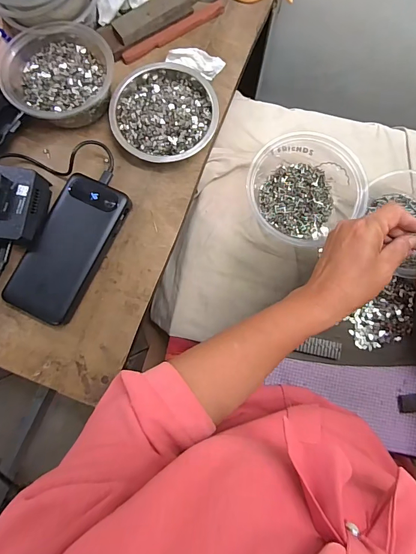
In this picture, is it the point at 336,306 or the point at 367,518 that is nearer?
the point at 367,518

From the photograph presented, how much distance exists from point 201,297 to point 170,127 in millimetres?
202

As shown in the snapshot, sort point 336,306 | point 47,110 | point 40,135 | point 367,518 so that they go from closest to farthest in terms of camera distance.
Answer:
point 367,518, point 336,306, point 47,110, point 40,135

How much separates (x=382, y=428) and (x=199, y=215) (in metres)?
0.324

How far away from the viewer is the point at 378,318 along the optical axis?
1.380 feet

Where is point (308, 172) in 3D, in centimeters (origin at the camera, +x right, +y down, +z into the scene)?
(12.7, -13.3, 43.9)

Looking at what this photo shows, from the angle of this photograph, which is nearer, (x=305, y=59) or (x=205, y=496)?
(x=205, y=496)

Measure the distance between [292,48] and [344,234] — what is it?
48.0 cm

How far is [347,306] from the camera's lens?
306 millimetres

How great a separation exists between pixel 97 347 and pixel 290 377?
0.716 feet

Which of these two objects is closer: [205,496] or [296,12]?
[205,496]

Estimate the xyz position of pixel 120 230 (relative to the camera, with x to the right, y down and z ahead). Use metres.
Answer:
(-0.099, -0.056, 0.416)

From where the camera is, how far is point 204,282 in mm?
436

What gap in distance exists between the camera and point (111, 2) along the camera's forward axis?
1.352 ft

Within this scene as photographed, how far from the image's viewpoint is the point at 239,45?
43.8 centimetres

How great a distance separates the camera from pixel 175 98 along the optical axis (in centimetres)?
40.2

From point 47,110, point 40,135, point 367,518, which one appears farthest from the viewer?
point 40,135

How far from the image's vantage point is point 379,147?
46.1 cm

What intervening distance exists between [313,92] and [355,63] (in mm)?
103

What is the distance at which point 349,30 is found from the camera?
1.757 ft

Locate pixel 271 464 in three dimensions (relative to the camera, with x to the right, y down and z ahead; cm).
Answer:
(4.4, 12.5, 25.9)

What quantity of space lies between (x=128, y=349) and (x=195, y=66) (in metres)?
0.345

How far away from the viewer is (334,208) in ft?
1.460
